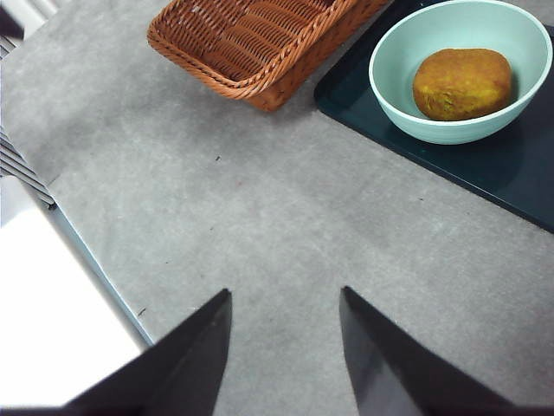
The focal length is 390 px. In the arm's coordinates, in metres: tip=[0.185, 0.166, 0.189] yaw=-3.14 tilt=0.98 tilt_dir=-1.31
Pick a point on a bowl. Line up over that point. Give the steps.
Bowl: pixel (407, 96)
Spot straight below the gripper: (372, 381)
Offset right in the image ≈ 0.057 m
Offset up in the image ≈ 0.213 m
Image right, in the arm's axes = (cos(yaw), sin(yaw)) = (cos(-3.14), sin(-3.14)) = (-1.000, -0.002)
Image up, in the arm's axes = (-sin(yaw), cos(yaw)) = (0.002, -1.000)
Move = offset right × image right + offset up × image up = 0.057 × (-1.000, -0.002) + 0.213 × (0.002, -1.000) = (-0.057, -0.213) m
Goal = tip + move = (0.185, 0.166) + (-0.057, -0.213) = (0.128, -0.047) m
Distance to move = √((-0.057)² + (-0.213)²) = 0.220 m
Lined up to begin with (within 0.02 m)? 0.220 ≥ 0.02, so no
